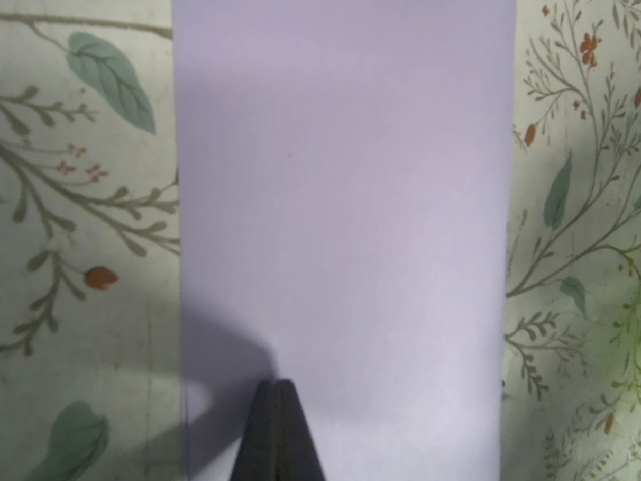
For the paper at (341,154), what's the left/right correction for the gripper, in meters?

Maybe 0.02 m to the right.

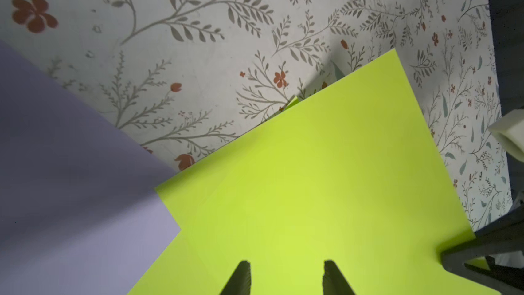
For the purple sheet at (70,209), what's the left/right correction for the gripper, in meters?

Maybe 0.12 m to the left.

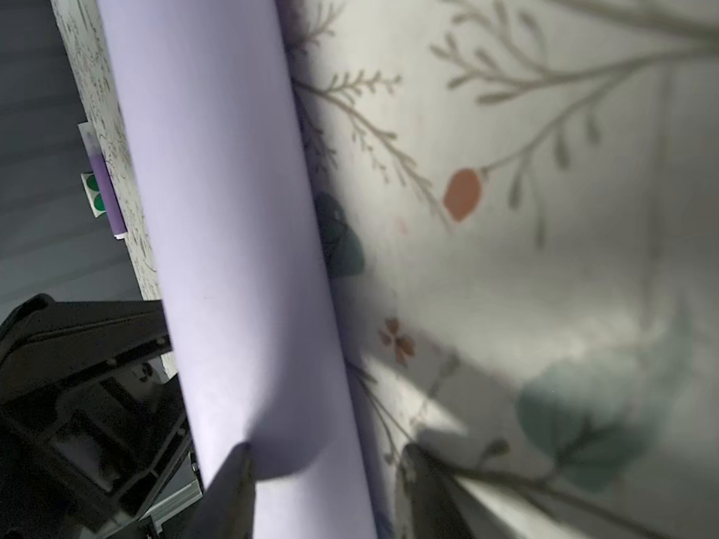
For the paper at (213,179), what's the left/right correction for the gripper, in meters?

Maybe 0.02 m to the left.

